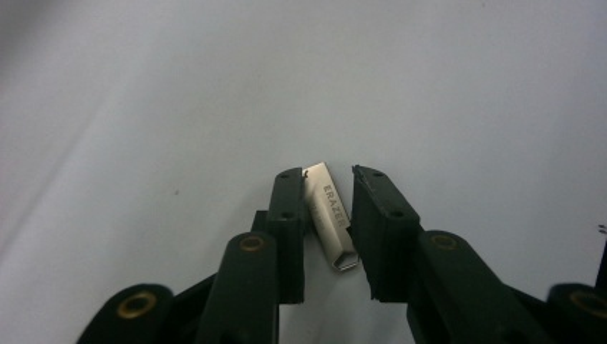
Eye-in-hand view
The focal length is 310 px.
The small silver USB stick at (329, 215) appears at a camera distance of 9.4 cm.
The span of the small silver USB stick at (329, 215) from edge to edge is 1.0 cm.
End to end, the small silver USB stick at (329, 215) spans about 3.9 cm.
